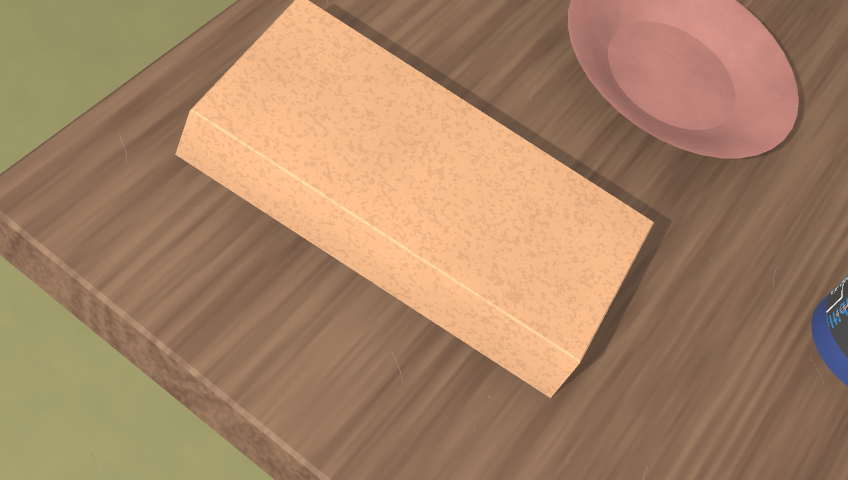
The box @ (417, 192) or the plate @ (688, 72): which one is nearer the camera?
Pretty sure it's the box.

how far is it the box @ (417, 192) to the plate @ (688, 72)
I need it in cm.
Just about 24.9 centimetres.

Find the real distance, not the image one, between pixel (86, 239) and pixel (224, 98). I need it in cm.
approx 9.4 centimetres

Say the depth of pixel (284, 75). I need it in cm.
Estimated at 70.5 centimetres.

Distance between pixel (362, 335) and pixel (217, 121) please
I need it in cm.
It's about 12.2 centimetres.

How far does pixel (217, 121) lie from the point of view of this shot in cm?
I'd say 67.3 centimetres.

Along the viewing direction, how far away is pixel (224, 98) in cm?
It's roughly 68.3 centimetres from the lens.

